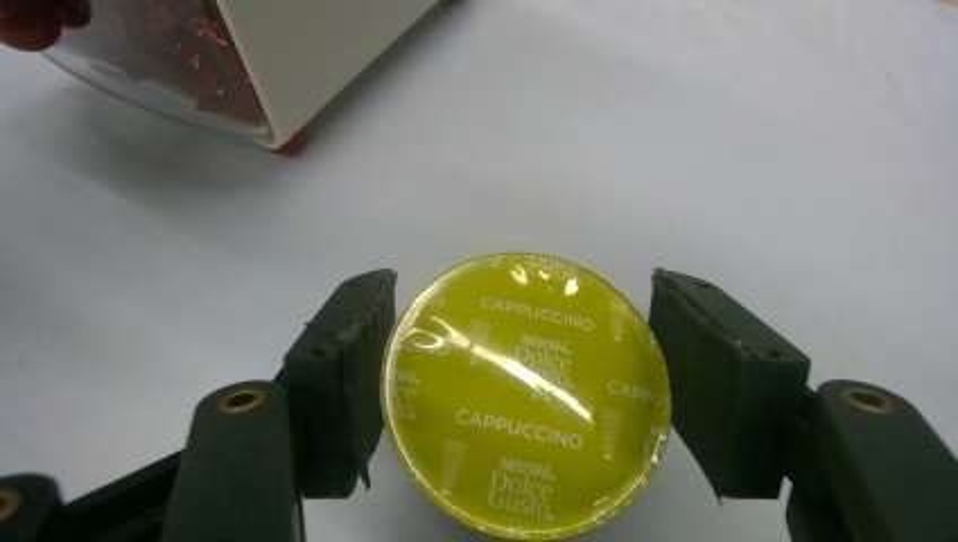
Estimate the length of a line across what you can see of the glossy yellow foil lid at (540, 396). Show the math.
Actual size ≈ 4.8 cm
Opposite edges: (382, 396), (667, 396)
Apparent size = 667 - 382 = 285 px
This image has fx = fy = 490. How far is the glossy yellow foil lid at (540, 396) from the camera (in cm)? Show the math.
Depth = focal length * actual size / apparent size = 490 * 4.8 / 285 = 8.3 cm
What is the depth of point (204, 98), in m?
0.15
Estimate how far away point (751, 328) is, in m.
0.08
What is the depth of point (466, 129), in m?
0.19
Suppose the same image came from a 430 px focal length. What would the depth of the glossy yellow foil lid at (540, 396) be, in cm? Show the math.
Depth = focal length * actual size / apparent size = 430 * 4.8 / 285 = 7.2 cm
